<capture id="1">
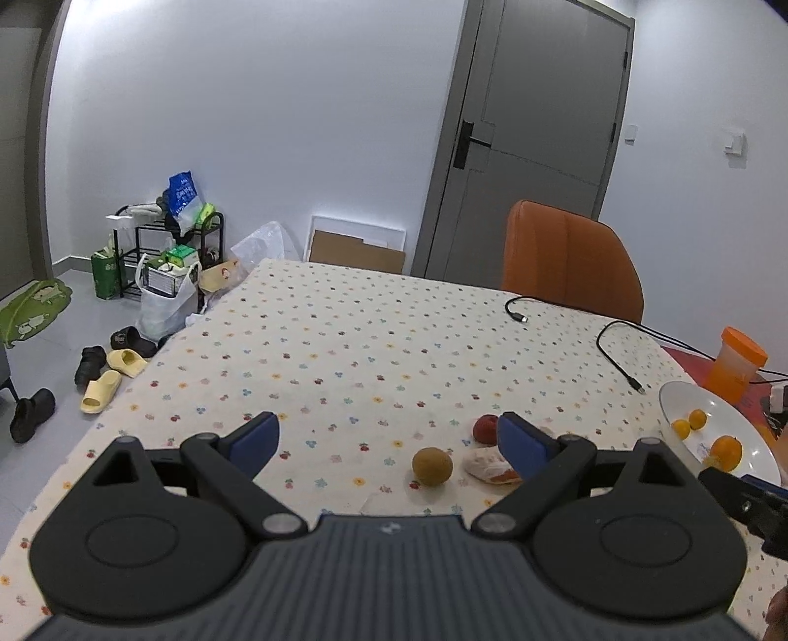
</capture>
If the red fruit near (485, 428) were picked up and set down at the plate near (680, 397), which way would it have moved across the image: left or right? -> right
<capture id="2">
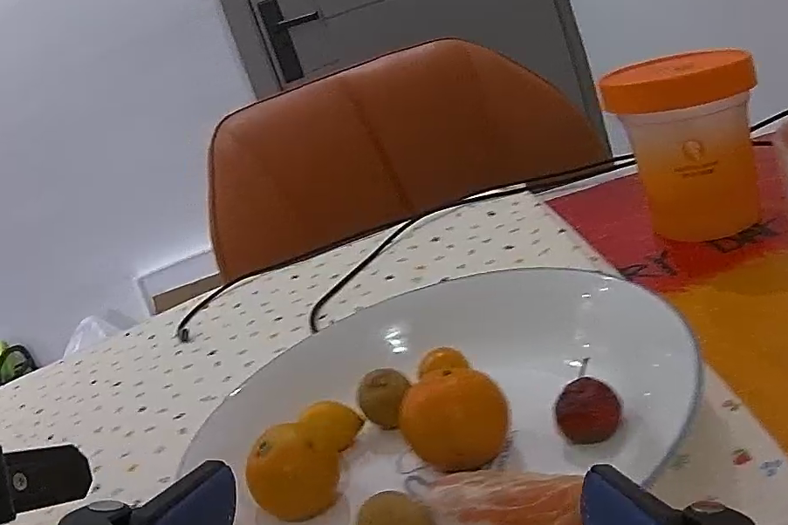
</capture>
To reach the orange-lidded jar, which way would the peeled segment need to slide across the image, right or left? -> right
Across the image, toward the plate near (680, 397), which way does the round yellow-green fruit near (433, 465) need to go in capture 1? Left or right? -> right
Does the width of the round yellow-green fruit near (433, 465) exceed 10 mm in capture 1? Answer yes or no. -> yes
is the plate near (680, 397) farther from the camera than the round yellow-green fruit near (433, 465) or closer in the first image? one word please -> farther
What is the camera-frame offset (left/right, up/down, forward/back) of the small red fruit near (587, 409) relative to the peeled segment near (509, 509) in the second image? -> right: 35 mm, up: 24 mm, forward: 40 mm
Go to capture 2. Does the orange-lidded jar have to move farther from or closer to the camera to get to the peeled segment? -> closer
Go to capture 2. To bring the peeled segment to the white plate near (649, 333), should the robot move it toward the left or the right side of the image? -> right
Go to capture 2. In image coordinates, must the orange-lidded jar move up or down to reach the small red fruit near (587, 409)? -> down
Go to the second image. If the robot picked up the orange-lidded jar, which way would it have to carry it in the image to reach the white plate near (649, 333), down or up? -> down
